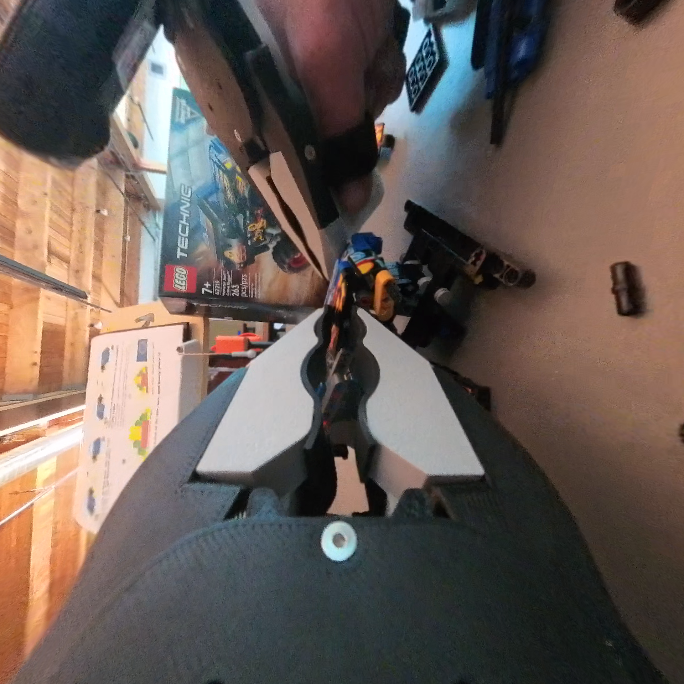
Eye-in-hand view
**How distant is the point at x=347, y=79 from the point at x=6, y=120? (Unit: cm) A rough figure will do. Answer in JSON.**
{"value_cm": 13}

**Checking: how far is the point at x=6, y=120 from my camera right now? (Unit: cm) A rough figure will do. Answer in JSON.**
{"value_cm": 10}

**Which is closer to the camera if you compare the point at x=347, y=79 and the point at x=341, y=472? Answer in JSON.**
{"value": "point at x=347, y=79"}

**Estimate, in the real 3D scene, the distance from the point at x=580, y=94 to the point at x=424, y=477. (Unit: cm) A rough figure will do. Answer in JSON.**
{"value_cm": 14}

